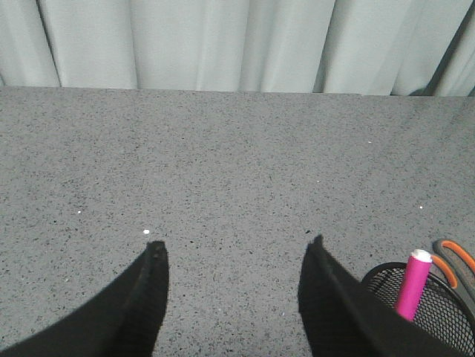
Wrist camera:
Quick sanity check: is the scissors closer than 0.2 meters to the end effector tips? Write 1 for yes and 0 for no.
=> 0
